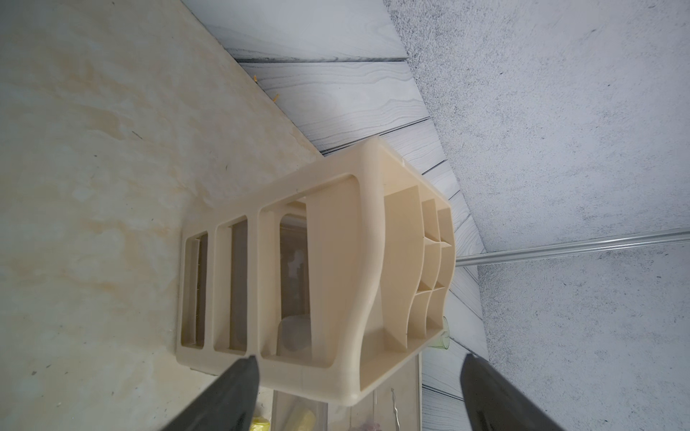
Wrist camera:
the organiser at pixel 336,261 lateral displacement: 1.1 centimetres to the left
depth reading for the organiser at pixel 336,261: 16.6 centimetres
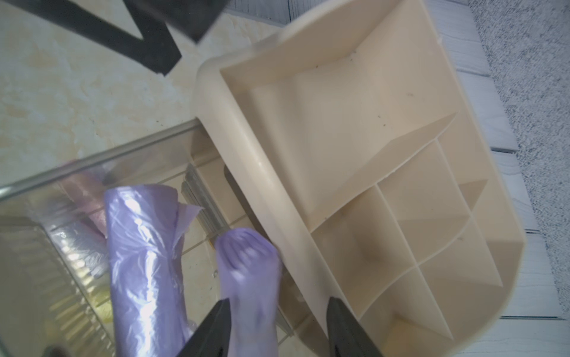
the beige organiser at pixel 339,124 lateral displacement: 4.1 centimetres to the right
depth reading for the beige organiser at pixel 339,124: 14.7 centimetres
